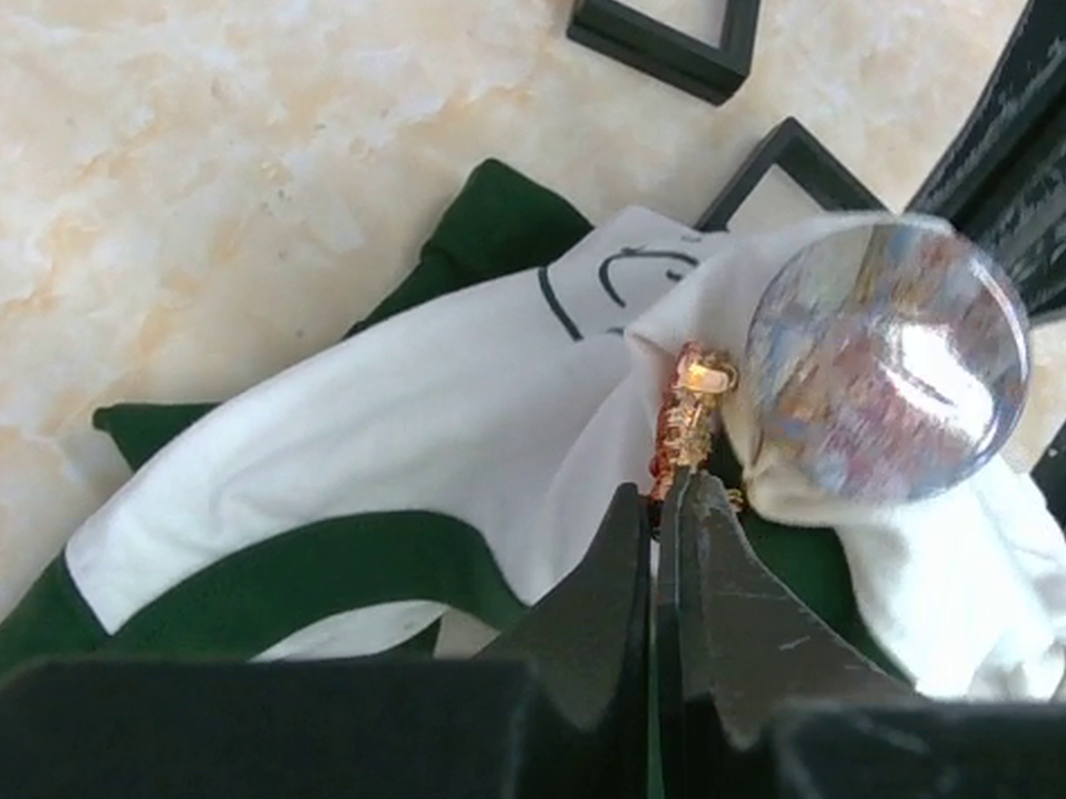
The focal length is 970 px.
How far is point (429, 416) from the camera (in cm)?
24.7
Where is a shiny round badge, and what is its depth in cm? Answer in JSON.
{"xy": [885, 351], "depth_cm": 14.8}
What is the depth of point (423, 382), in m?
0.25
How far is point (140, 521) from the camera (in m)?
0.22
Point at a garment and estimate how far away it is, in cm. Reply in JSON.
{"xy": [362, 499], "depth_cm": 24.2}
